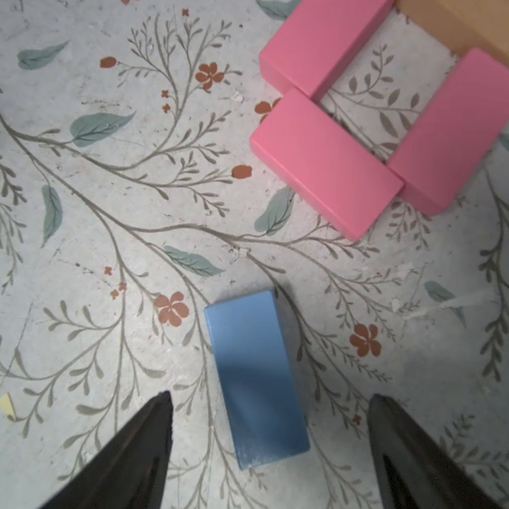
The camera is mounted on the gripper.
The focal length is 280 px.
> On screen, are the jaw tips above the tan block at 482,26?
no
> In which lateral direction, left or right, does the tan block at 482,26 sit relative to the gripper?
right
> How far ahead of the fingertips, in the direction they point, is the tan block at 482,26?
8.3 centimetres
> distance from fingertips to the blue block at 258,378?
1.8 centimetres
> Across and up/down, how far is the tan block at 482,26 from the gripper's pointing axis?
right by 8.6 centimetres and up by 11.3 centimetres
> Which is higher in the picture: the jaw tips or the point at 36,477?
the jaw tips
